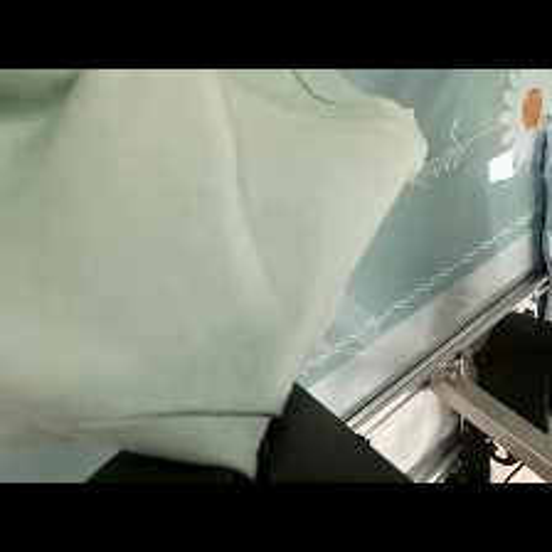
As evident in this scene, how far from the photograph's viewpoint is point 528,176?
615 millimetres

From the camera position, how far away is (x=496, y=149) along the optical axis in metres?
0.563

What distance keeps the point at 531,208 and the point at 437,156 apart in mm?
196

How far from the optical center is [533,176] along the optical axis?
2.044 ft

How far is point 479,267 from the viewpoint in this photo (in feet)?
1.936

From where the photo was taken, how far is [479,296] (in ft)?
1.977

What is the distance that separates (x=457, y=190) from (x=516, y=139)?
0.350 feet

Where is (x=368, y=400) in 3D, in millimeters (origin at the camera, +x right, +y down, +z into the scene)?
(95, 99, 509)

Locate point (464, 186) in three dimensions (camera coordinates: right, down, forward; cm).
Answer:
(18.9, -9.1, 54.1)

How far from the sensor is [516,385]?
569 mm

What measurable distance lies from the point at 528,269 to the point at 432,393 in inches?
7.81

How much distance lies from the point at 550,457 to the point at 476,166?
10.26 inches

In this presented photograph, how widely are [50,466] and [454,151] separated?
408 mm

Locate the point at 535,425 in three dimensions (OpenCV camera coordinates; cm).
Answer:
(25.8, 12.9, 54.8)

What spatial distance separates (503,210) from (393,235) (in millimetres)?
182

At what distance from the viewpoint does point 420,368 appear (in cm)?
54.6

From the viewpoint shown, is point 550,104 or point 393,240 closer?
point 393,240

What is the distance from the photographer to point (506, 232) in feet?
2.006

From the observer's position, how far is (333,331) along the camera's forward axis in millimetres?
460

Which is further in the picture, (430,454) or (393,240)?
(430,454)
